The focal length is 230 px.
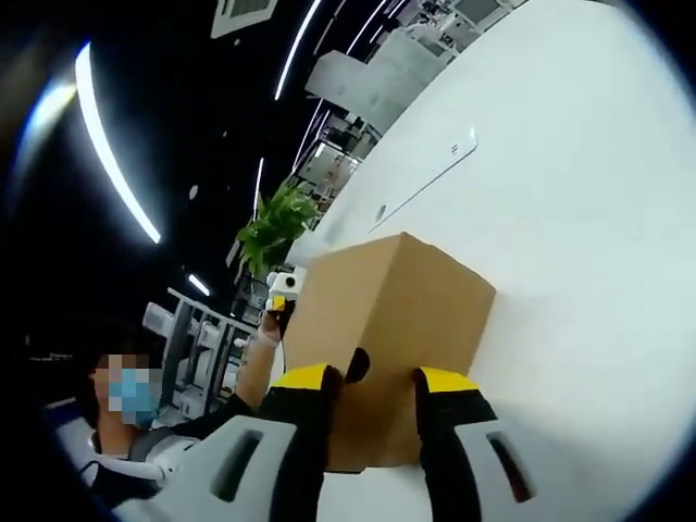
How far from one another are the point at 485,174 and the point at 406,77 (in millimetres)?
3207

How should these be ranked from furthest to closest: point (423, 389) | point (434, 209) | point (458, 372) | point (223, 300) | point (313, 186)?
point (313, 186) > point (223, 300) > point (434, 209) > point (458, 372) > point (423, 389)

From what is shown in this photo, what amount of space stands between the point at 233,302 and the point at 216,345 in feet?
9.856

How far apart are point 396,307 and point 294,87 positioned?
5566mm

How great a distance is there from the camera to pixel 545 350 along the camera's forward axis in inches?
3.88

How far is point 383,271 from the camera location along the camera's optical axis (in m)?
0.112

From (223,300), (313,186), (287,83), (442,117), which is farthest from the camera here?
(313,186)

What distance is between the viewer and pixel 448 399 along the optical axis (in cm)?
7.6

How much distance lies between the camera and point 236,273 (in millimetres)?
4918

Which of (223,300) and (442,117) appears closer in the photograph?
(442,117)

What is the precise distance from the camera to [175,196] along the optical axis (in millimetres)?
2205

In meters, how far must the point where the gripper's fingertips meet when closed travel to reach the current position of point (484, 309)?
0.076

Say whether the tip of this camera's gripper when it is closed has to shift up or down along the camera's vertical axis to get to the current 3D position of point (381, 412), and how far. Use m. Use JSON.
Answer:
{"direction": "down", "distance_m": 0.019}

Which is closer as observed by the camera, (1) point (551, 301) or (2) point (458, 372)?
(1) point (551, 301)

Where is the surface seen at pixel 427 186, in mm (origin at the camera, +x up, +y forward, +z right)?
(121, 328, 96)

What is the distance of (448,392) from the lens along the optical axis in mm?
81

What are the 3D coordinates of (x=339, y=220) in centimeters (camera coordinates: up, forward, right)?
(17.7, 88.3, -9.9)

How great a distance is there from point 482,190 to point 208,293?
5.201 m

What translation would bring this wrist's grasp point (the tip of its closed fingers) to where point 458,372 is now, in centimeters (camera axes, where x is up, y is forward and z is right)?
(-1.5, 0.3, 5.0)

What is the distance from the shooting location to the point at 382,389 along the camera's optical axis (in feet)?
0.332

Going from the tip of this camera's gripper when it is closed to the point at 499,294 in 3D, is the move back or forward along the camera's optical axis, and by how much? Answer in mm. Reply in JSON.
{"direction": "forward", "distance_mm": 23}

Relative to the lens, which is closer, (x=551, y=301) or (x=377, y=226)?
(x=551, y=301)

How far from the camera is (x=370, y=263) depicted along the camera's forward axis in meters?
0.127

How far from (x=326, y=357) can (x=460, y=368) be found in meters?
0.087

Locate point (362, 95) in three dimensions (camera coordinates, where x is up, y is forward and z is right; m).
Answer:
(3.742, 4.023, -0.055)

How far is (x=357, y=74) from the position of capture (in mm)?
3642

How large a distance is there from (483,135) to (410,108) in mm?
573
